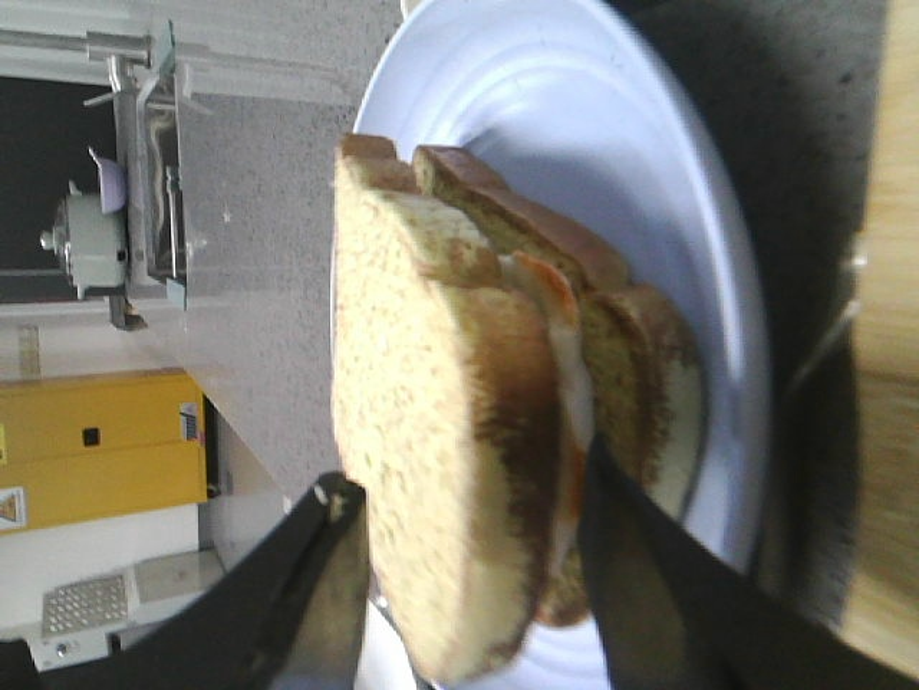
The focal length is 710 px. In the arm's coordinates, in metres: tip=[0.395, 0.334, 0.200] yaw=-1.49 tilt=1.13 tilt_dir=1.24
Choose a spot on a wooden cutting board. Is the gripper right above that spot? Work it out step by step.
Wooden cutting board: at (882, 611)
Where the gripper would land: (530, 513)
Offset right in the picture ≈ 0.028 m
Offset up in the picture ≈ -0.016 m
Picture right, in the arm's axes = (cos(yaw), sin(yaw)) = (cos(-1.49), sin(-1.49)) = (0.081, -0.997)
Picture up, in the arm's axes = (-sin(yaw), cos(yaw)) = (0.997, 0.081)
Move = offset right × picture right + offset up × picture up = 0.028 × (0.081, -0.997) + (-0.016) × (0.997, 0.081) = (-0.014, -0.029) m
New position = tip + move = (0.395, 0.334) + (-0.014, -0.029) = (0.381, 0.305) m
Distance to move = √((-0.014)² + (-0.029)²) = 0.032 m
Lined up (within 0.02 m)? 0.032 ≥ 0.02, so no
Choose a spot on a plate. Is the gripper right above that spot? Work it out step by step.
Plate: at (547, 86)
Where the gripper would land: (530, 513)
Offset right in the picture ≈ -0.063 m (measured in the arm's xy plane; from this camera angle, the point appears right of the landing spot)
Offset up in the picture ≈ 0.100 m
Picture right, in the arm's axes = (cos(yaw), sin(yaw)) = (cos(-1.49), sin(-1.49)) = (0.081, -0.997)
Picture up, in the arm's axes = (-sin(yaw), cos(yaw)) = (0.997, 0.081)
Move = offset right × picture right + offset up × picture up = -0.063 × (0.081, -0.997) + 0.100 × (0.997, 0.081) = (0.095, 0.071) m
New position = tip + move = (0.395, 0.334) + (0.095, 0.071) = (0.490, 0.405) m
Distance to move = √(0.095² + 0.071²) = 0.119 m
Lined up (within 0.02 m)? 0.119 ≥ 0.02, so no
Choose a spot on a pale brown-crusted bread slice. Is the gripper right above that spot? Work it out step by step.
Pale brown-crusted bread slice: at (445, 387)
Where the gripper would land: (530, 513)
Offset right in the picture ≈ -0.014 m
Offset up in the picture ≈ 0.021 m
Picture right, in the arm's axes = (cos(yaw), sin(yaw)) = (cos(-1.49), sin(-1.49)) = (0.081, -0.997)
Picture up, in the arm's axes = (-sin(yaw), cos(yaw)) = (0.997, 0.081)
Move = offset right × picture right + offset up × picture up = -0.014 × (0.081, -0.997) + 0.021 × (0.997, 0.081) = (0.020, 0.016) m
New position = tip + move = (0.395, 0.334) + (0.020, 0.016) = (0.415, 0.350) m
Distance to move = √(0.020² + 0.016²) = 0.026 m
Lined up (within 0.02 m)? 0.026 ≥ 0.02, so no
